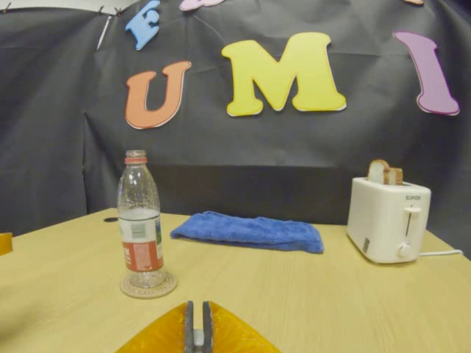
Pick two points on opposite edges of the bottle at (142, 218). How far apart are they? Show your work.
Real size ~ 5.5 cm
Edges: (119, 220), (159, 218)
Size in the image = sqrt((159 - 119)**2 + (220 - 218)**2) = 40 px
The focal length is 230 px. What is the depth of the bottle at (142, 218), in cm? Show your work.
Depth = focal length * real size / size in the image = 230 * 5.5 / 40 = 31.6 cm
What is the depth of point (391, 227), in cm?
31.6
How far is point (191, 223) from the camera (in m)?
0.628
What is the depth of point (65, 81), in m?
0.883
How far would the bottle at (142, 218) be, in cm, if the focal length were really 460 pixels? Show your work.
Depth = focal length * real size / size in the image = 460 * 5.5 / 40 = 63.2 cm
